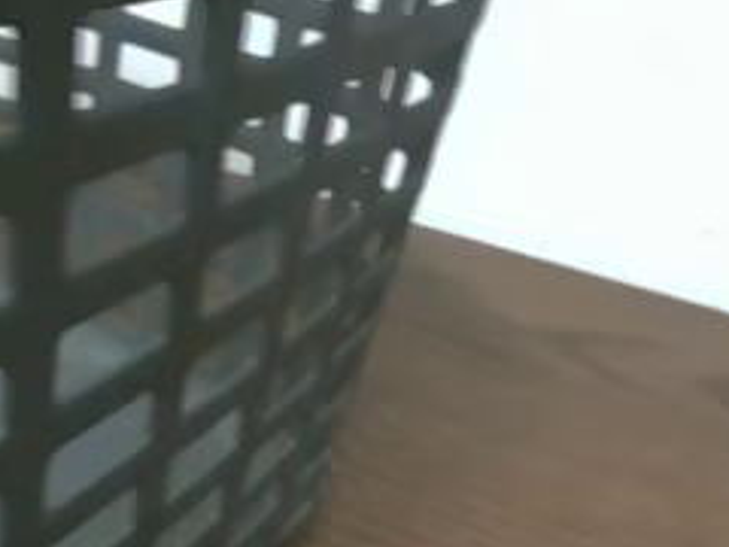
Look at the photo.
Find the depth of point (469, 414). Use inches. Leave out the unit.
17.9
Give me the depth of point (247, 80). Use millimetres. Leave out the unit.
159
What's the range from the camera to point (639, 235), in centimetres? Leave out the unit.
60.4
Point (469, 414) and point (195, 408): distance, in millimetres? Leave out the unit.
277
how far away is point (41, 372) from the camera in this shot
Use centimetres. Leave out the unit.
14.2
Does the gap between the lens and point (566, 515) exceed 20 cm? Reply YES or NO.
YES
